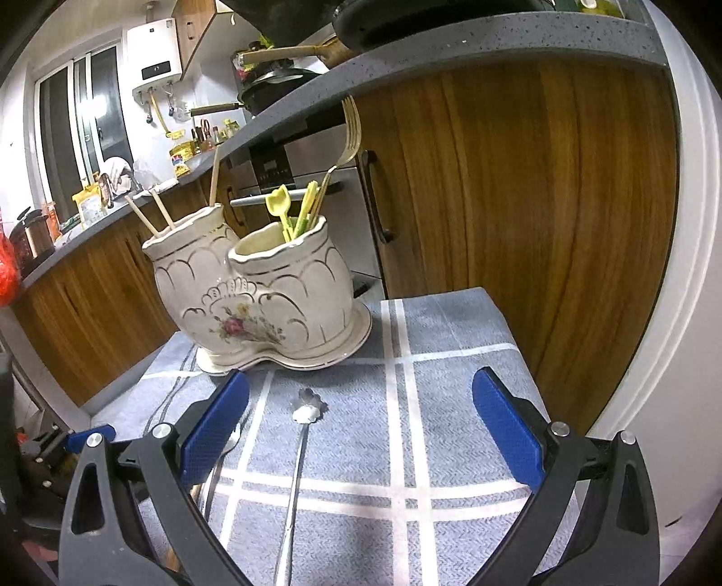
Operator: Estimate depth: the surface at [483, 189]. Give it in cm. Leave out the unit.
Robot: 28.9
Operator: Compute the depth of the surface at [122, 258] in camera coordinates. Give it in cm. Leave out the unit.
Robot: 91.5
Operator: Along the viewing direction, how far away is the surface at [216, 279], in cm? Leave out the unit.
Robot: 19.6
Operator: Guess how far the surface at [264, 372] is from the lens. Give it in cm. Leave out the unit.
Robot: 25.2
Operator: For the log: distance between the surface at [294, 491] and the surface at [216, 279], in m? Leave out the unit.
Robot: 0.164
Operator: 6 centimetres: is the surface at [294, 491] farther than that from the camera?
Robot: Yes
